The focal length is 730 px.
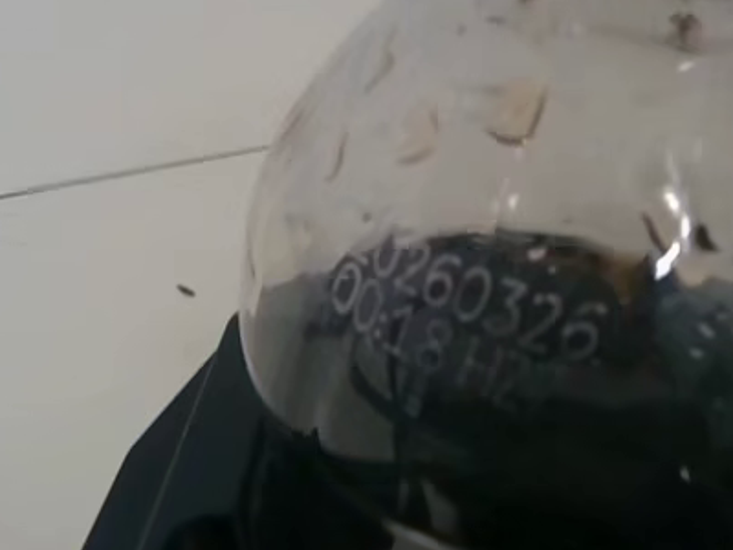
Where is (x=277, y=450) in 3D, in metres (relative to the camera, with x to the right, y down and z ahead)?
(-0.008, 0.016, 0.070)

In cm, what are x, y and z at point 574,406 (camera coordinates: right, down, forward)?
(2.1, 1.3, 7.4)

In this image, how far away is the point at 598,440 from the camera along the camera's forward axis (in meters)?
0.071

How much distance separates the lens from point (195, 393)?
0.073 meters

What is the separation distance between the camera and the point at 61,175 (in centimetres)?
24.9

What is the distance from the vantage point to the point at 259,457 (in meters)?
0.068

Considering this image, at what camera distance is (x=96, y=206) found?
237 millimetres

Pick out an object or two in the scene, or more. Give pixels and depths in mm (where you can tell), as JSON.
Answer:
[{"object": "dark drink", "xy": [587, 411], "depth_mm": 74}, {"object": "bottle", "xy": [587, 149]}]

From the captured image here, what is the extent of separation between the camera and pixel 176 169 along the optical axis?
24.8cm

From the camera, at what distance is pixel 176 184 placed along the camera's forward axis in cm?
24.2

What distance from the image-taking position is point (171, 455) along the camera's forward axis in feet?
0.222
